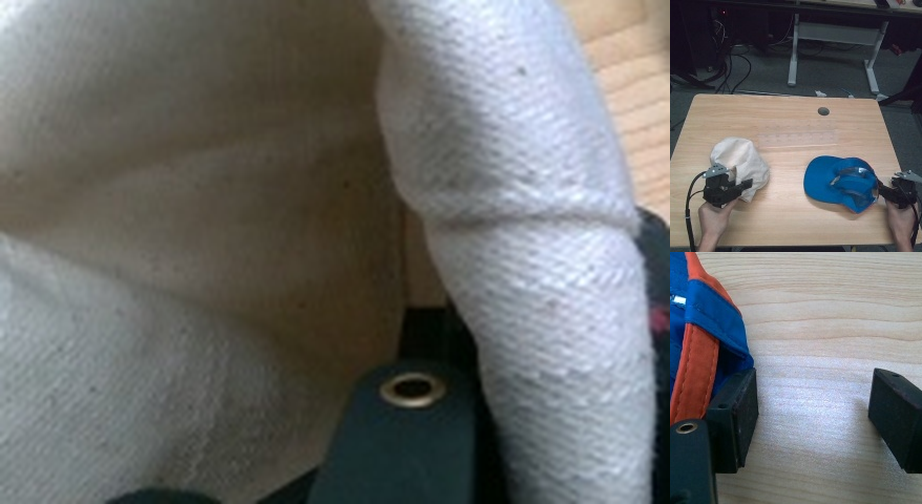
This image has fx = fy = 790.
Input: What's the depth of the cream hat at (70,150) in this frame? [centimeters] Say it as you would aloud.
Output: twelve centimetres
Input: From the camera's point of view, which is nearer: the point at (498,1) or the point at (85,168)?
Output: the point at (498,1)
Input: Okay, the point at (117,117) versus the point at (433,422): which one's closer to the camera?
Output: the point at (433,422)
